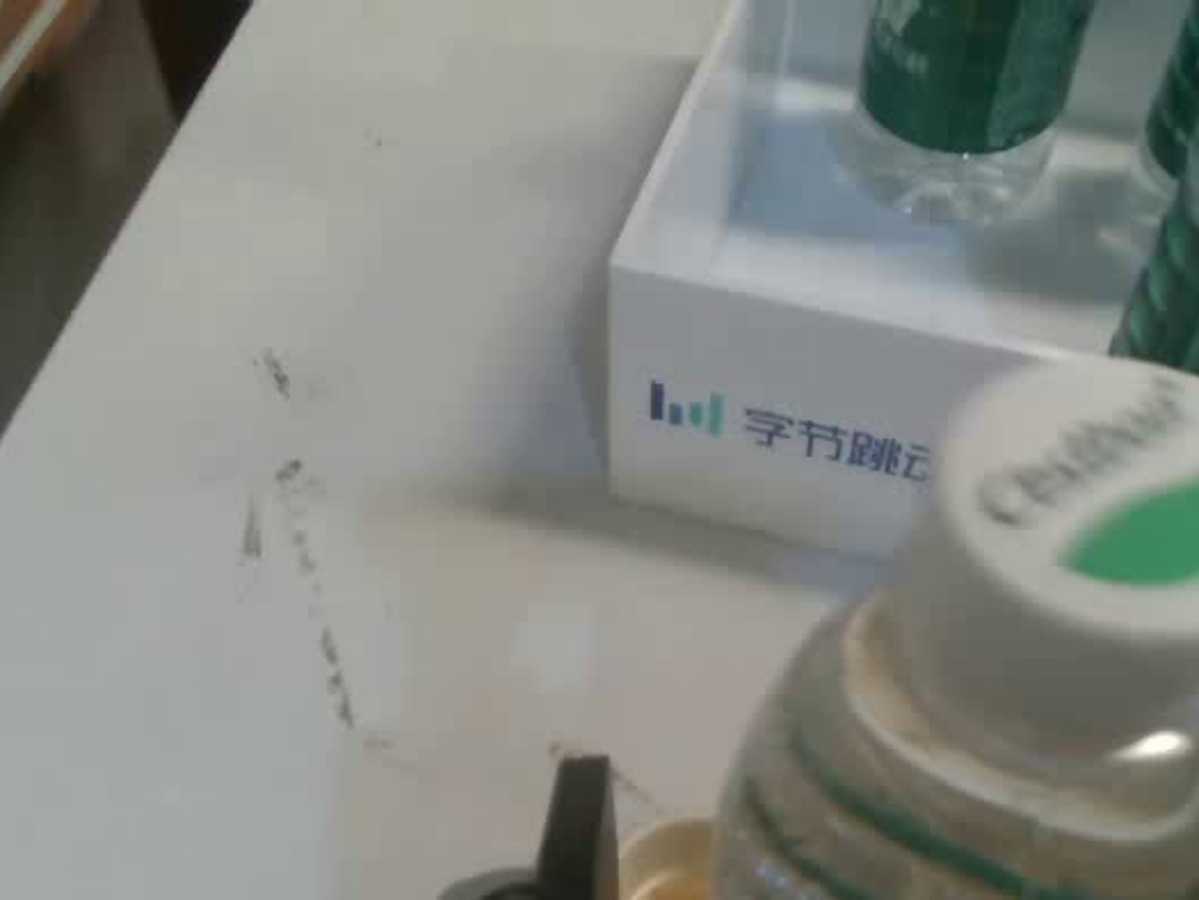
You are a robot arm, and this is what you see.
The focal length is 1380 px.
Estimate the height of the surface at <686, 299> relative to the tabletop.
7.4 cm
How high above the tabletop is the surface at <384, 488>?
0.0 cm
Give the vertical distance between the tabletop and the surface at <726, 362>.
5.8 cm
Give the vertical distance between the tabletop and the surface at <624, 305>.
6.9 cm
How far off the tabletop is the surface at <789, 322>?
7.4 cm
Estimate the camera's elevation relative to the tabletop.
28.1 cm
